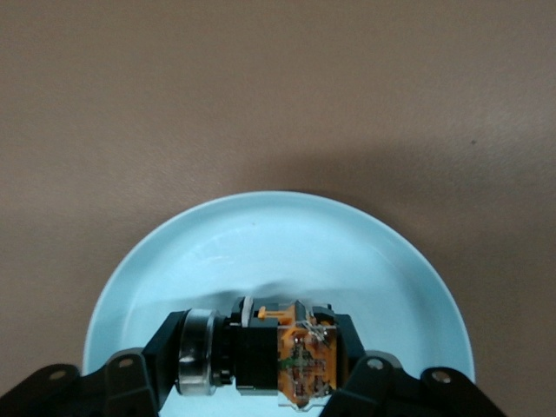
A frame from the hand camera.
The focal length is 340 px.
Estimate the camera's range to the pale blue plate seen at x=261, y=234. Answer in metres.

0.158 m from the camera.

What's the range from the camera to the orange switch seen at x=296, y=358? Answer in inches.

5.2 in from the camera.

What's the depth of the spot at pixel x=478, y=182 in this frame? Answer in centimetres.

It's 16.4 cm away.

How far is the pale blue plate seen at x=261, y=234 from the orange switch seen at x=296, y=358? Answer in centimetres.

5.6 cm or so.

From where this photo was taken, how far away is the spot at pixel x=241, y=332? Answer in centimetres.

The camera is 13.3 cm from the spot at pixel x=241, y=332.

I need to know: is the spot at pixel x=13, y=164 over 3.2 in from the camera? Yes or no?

Yes.

